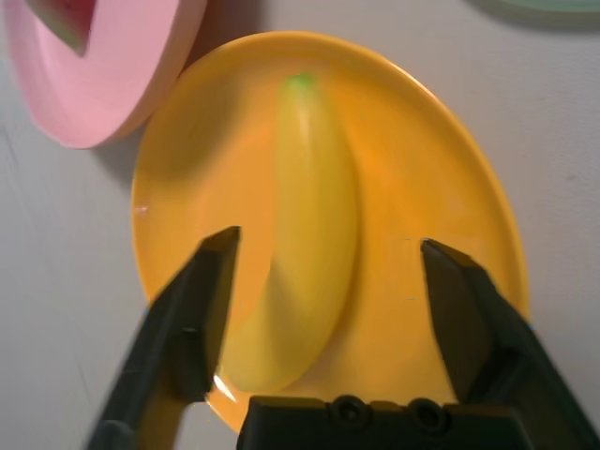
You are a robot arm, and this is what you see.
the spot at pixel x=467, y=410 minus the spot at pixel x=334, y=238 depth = -0.089 m
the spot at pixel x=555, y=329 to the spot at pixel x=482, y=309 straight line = 0.061 m
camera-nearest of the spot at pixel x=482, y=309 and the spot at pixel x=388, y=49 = The spot at pixel x=482, y=309
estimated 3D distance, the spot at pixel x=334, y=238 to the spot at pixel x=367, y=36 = 0.079 m
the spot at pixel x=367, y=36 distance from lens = 0.141 m
